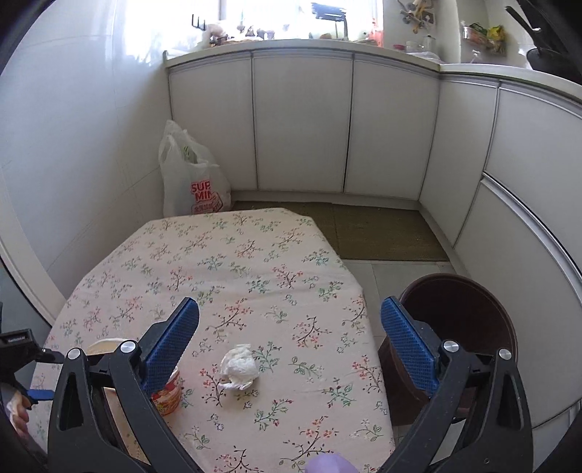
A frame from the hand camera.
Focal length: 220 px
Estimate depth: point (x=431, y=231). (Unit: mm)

922 millimetres or so.

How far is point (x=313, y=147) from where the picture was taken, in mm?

Estimated at 899 millimetres.

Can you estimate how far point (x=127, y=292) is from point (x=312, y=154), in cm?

Estimated: 84.6 centimetres.

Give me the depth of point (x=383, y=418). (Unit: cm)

Approximately 18.7 centimetres.

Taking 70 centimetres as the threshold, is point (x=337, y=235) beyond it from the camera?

Yes

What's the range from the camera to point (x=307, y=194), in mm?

About 1052 millimetres from the camera.

